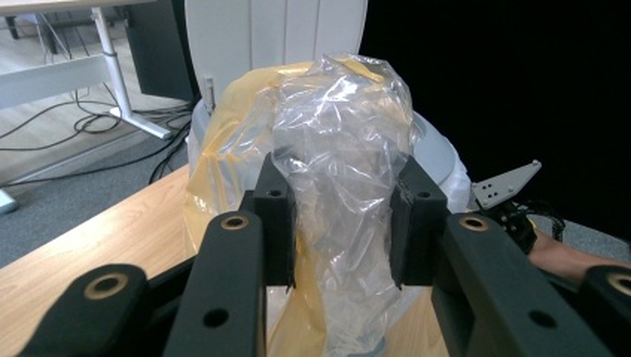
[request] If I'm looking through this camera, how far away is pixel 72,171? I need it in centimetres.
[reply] 151.7 centimetres
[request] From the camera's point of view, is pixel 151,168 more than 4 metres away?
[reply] No
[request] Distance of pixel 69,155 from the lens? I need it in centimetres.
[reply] 160.1 centimetres
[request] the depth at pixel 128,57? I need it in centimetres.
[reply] 245.0 centimetres
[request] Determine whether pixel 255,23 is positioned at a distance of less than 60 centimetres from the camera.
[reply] Yes
